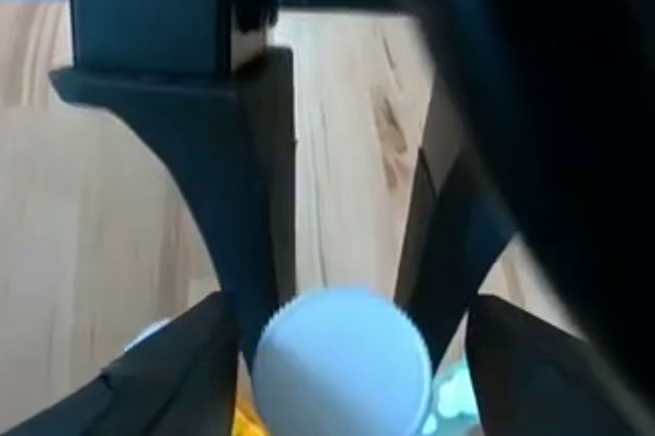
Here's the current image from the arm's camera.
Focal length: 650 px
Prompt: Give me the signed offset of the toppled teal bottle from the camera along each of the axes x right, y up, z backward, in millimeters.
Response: 53, -77, -239

